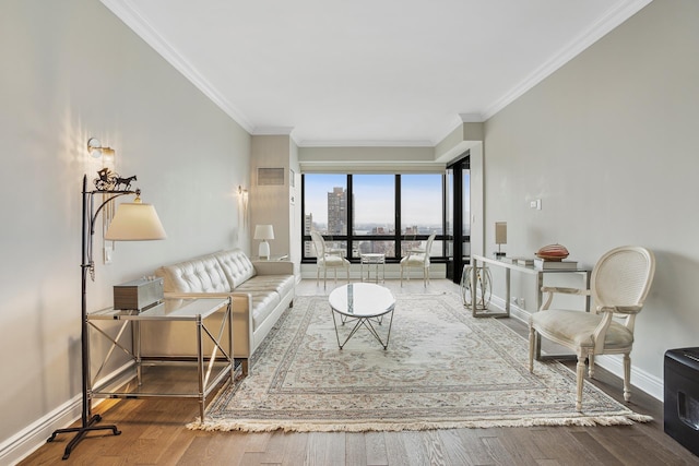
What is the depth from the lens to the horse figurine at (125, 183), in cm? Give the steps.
Edges: (115, 179), (137, 179)
Physical size across the view ≈ 12.6 cm
Apparent size = 137 − 115 = 22 px
Focal length ≈ 350 px
Depth = focal length × physical size / apparent size = 350 × 12.6 / 22 = 200.5 cm
